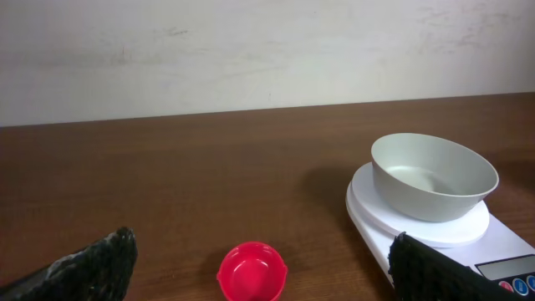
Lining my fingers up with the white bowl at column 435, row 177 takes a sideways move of 202 mm to the right.
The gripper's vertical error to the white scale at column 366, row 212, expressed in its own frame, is 118 mm down.
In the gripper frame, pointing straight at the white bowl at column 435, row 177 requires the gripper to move down.
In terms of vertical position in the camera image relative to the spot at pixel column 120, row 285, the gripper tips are further up.
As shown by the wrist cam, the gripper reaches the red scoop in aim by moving down.
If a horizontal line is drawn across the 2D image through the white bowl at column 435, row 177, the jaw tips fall below it.
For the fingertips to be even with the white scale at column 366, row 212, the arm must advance 165 mm.
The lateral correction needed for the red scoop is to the left.
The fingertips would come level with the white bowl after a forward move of 209 mm.
